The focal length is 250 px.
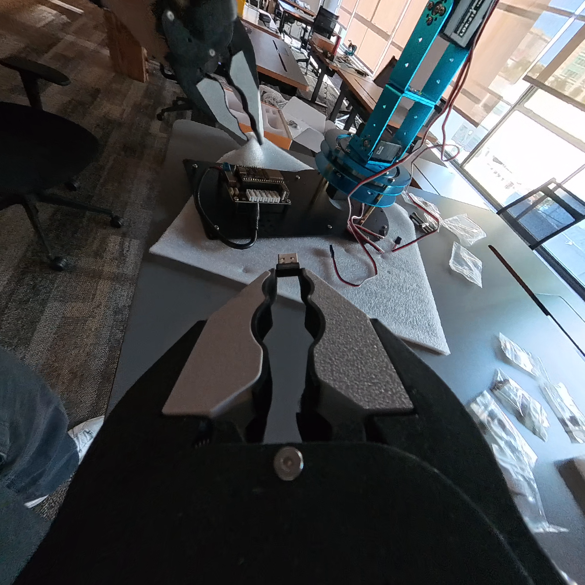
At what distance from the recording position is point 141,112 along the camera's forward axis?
2238 mm

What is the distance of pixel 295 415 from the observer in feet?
0.577

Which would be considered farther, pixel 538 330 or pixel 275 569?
pixel 538 330

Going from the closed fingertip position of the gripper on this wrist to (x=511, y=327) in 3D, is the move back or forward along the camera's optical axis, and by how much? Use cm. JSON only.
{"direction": "forward", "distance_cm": 19.0}

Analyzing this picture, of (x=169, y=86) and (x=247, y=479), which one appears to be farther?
(x=169, y=86)

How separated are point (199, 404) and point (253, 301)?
48 millimetres

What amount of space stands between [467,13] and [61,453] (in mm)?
880

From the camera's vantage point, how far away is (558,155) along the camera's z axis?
9.093 feet

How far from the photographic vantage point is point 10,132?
97.5 cm

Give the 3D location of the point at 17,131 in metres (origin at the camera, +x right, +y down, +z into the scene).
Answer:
(-1.109, -0.650, 0.991)

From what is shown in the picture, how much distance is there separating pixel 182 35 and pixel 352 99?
9.796ft

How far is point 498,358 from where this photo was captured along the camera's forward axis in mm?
294

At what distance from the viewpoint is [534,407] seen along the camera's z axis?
261 mm

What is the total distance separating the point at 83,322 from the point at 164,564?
4.627ft

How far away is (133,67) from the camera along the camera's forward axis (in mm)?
2467

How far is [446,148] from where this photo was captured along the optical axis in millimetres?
3860

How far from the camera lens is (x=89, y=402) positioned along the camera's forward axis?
95.3 centimetres

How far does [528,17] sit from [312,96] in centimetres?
278.2

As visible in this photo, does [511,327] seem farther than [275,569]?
Yes

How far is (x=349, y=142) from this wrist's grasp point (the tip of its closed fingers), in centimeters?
23.6

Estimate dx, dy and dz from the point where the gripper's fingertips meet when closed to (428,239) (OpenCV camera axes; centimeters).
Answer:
(23.0, -7.5, 25.9)

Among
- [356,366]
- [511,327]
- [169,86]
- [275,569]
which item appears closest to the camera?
[275,569]

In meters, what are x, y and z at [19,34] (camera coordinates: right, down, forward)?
(-2.534, -2.395, 2.282)

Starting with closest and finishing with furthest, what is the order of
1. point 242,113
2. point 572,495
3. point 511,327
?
point 572,495 < point 511,327 < point 242,113

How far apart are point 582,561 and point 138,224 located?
1882mm

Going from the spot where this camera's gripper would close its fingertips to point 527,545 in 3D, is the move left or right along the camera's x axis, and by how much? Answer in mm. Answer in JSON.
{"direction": "right", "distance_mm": 43}

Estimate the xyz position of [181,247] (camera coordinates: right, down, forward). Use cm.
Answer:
(-10.0, -4.0, 22.2)
